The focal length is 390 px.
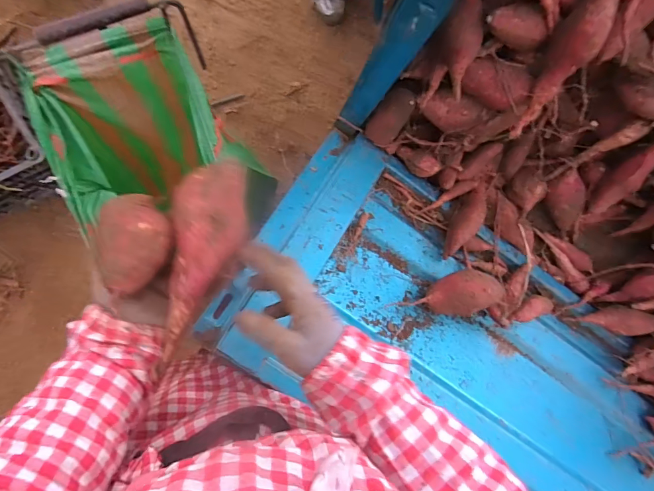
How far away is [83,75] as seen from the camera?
1.679 ft

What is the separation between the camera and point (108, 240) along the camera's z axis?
0.376m

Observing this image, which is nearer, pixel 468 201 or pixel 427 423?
pixel 427 423

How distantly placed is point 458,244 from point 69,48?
0.609m

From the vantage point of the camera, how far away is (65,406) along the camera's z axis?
0.314 m

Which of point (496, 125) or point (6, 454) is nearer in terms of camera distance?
point (6, 454)

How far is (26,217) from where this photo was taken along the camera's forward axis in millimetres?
1137

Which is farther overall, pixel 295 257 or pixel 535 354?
pixel 535 354

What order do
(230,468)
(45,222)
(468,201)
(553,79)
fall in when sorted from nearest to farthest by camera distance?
(230,468)
(553,79)
(468,201)
(45,222)

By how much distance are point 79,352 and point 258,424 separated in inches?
7.50

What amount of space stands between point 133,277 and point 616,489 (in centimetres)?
84.2

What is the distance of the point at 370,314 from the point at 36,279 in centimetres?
112.1

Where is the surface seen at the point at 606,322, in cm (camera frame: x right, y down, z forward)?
(49.9, 13.9, 70.0)

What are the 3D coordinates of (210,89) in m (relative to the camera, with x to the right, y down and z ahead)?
(-0.363, -0.481, 1.212)

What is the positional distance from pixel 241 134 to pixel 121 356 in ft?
3.267

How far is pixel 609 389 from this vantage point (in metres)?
0.703

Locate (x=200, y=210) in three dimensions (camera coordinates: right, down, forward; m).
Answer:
(-0.128, -0.035, 0.387)

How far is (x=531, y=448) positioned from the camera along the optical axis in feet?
2.037

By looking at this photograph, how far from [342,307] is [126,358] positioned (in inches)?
12.15

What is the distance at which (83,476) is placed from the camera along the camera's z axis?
0.984 feet

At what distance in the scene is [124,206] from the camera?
0.390m

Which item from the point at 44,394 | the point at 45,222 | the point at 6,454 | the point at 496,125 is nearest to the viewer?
the point at 6,454

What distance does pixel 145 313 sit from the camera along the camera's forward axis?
416 mm
